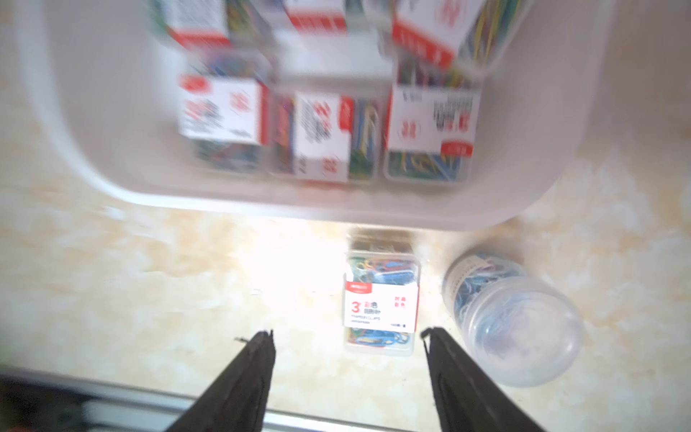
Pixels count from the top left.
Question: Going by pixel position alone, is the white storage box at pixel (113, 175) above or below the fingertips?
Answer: Above

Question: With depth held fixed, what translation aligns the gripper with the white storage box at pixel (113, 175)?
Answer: Left: 4.8 in, up: 1.9 in

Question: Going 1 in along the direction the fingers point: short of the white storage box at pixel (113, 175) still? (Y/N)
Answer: Y

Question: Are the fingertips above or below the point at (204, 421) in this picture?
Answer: Above

